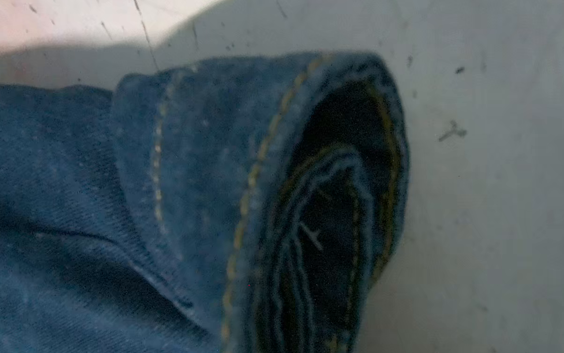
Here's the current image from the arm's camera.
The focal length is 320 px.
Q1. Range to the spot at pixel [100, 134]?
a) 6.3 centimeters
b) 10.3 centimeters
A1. b) 10.3 centimeters

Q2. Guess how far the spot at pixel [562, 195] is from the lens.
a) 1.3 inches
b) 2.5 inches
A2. b) 2.5 inches

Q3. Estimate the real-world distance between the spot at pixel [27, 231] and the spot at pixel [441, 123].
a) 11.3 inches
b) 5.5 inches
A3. b) 5.5 inches

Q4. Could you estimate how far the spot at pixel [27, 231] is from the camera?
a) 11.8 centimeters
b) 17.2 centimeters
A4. a) 11.8 centimeters

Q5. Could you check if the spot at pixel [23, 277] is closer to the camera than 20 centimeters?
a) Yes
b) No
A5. a) Yes

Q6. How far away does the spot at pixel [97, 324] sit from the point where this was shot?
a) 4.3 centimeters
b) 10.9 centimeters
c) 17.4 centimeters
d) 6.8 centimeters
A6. b) 10.9 centimeters

